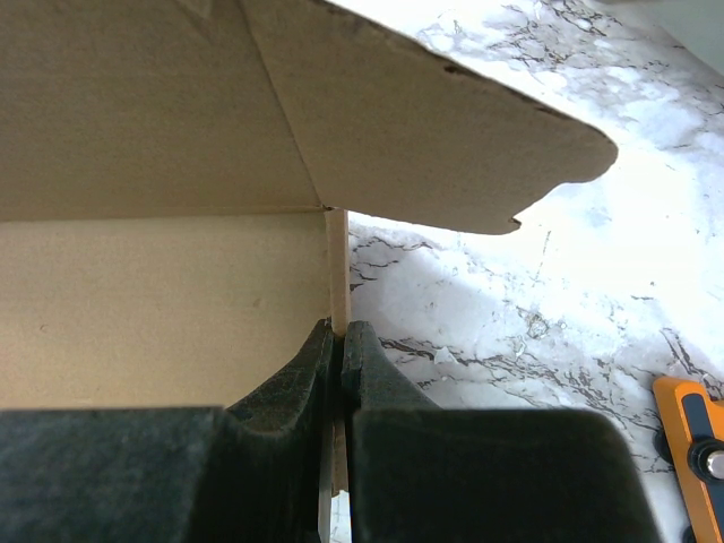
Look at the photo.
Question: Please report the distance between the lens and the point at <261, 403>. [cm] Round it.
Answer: 8 cm.

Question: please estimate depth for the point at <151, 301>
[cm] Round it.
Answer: 18 cm.

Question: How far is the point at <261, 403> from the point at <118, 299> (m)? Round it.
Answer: 0.13 m.

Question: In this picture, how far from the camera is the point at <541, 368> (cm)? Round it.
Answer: 19 cm.

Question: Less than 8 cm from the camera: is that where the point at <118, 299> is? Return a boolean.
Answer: False

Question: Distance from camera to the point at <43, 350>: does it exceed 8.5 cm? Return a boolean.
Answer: True

